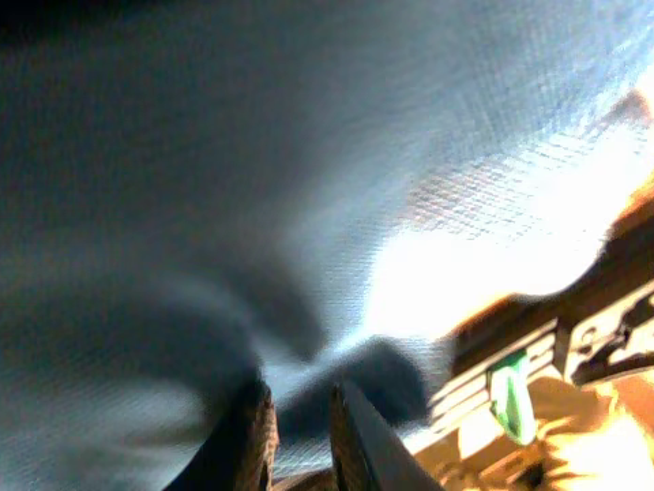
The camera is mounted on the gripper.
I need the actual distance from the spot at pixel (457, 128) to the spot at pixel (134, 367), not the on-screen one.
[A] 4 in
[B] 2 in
[A] 4 in
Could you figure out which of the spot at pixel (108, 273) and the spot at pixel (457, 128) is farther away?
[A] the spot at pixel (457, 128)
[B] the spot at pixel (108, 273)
[A] the spot at pixel (457, 128)
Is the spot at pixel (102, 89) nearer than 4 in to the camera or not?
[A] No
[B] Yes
[B] Yes
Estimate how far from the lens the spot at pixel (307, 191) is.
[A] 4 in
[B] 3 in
[A] 4 in
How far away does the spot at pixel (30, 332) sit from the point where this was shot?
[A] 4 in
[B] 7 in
[A] 4 in
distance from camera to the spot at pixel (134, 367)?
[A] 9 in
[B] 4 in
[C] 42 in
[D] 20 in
[B] 4 in
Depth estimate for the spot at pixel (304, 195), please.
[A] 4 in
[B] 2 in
[A] 4 in
